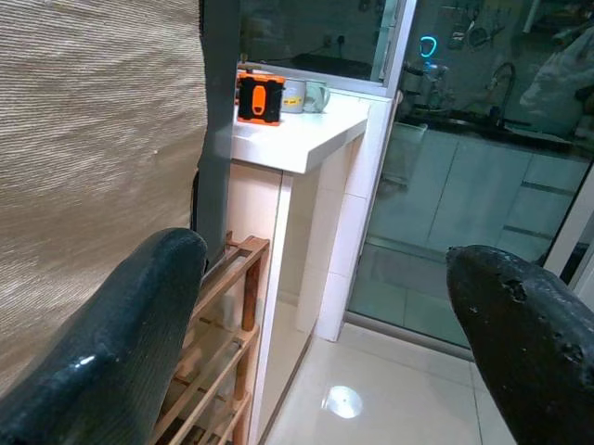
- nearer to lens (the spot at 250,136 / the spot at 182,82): the spot at 182,82
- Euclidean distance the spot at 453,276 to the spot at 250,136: 55.0 centimetres
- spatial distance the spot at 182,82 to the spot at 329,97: 73.3 centimetres
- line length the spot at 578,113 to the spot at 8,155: 122.1 centimetres
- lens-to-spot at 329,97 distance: 100.4 centimetres
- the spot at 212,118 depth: 39.8 centimetres
